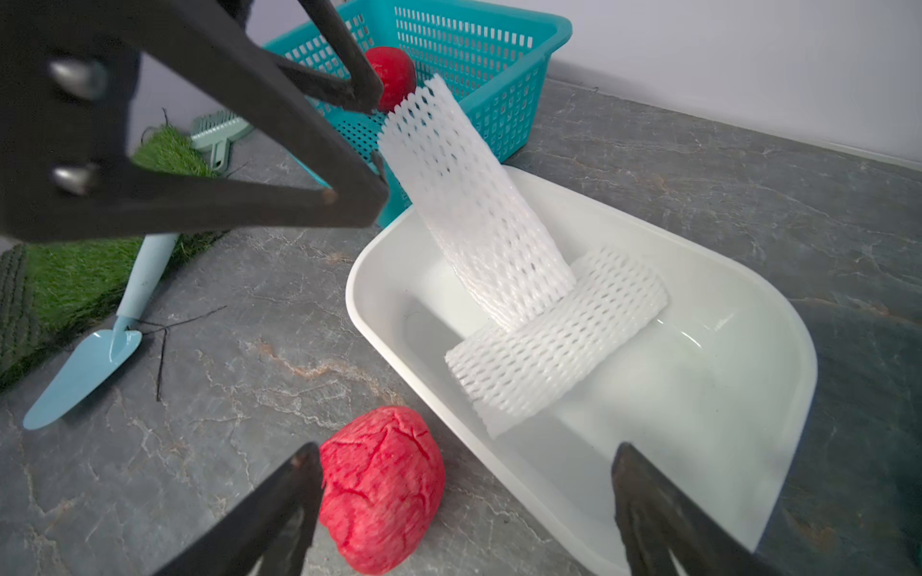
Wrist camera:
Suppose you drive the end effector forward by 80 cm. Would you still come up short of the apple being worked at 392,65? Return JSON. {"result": false}
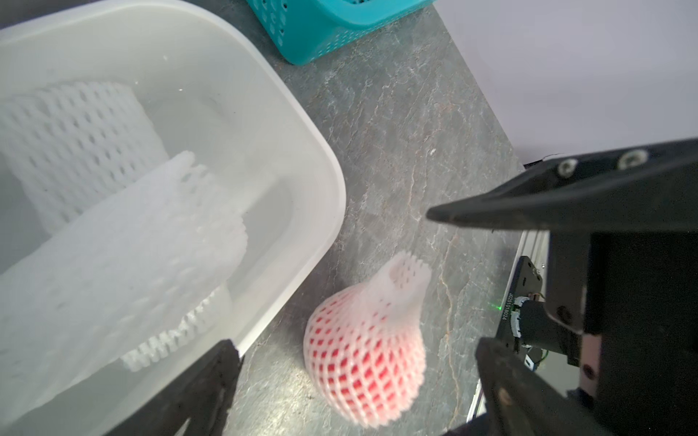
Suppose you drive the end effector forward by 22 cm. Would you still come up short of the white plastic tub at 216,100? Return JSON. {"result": false}
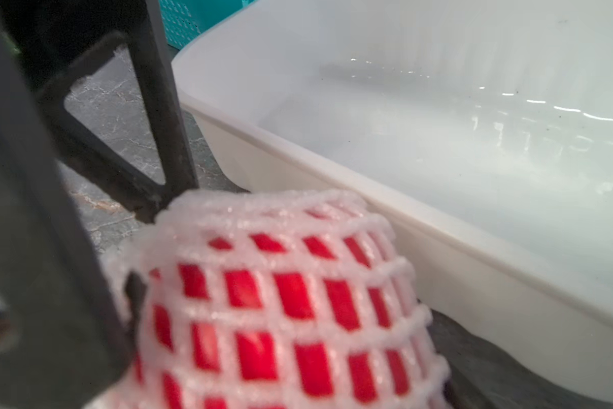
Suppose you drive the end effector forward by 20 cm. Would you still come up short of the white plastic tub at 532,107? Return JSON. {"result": false}
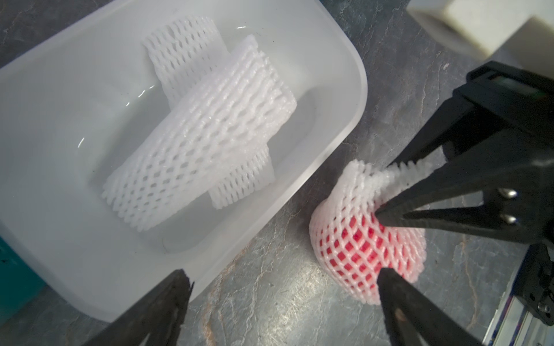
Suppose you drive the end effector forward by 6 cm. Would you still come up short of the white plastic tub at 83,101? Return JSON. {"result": true}
